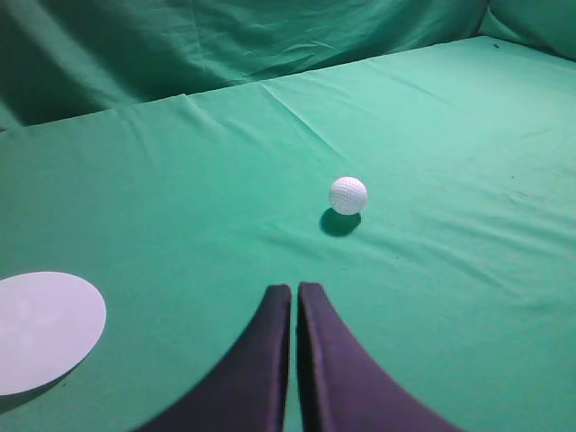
### Does the ball span less than 2 centimetres in width? Return JSON.
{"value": false}

### In the wrist camera image, does the white round plate at (52, 312) need to be moved right or left to be at the ball? Return JSON.
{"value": "right"}

### Which direction on screen, down or up, brings the ball to the white round plate at (52, 312)? Return JSON.
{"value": "down"}

